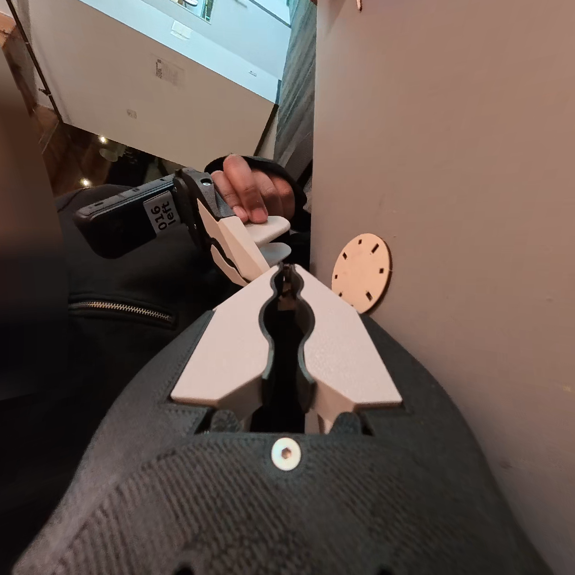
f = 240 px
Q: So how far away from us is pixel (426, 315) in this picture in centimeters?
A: about 10.9 centimetres
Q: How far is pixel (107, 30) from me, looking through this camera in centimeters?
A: about 278.4 centimetres
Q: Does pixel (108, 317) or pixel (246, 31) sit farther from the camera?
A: pixel (246, 31)
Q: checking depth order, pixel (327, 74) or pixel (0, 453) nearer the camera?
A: pixel (0, 453)
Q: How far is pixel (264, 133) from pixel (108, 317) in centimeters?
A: about 462.5 centimetres
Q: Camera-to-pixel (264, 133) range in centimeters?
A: about 404.8 centimetres
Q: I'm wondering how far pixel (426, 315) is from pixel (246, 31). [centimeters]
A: about 514.6 centimetres
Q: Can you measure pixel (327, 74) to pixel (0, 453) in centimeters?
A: about 45.6 centimetres
